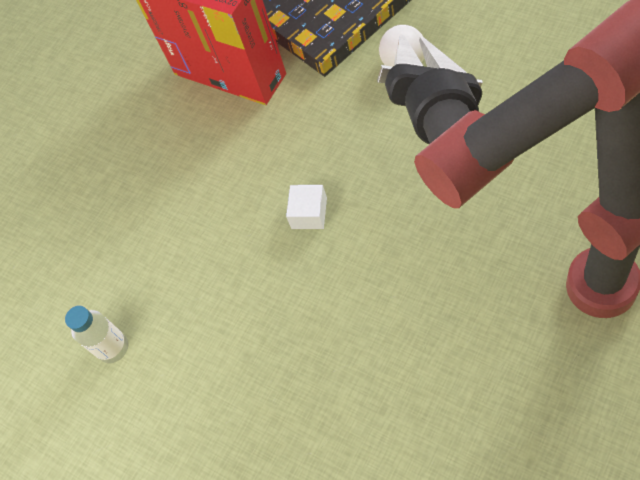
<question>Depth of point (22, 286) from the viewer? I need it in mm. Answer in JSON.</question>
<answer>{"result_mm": 1128}</answer>
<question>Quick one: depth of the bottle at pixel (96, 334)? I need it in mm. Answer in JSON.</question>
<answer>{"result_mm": 981}</answer>
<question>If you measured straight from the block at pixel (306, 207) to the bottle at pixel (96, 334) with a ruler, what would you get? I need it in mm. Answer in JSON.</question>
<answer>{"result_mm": 312}</answer>
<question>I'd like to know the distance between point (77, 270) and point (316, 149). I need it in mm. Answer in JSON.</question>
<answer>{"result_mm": 377}</answer>
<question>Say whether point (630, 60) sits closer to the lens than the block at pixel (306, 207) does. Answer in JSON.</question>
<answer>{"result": true}</answer>
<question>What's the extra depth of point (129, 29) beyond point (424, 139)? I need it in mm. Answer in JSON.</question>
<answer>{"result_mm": 504}</answer>
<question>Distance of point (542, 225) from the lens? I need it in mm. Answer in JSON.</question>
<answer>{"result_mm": 1032}</answer>
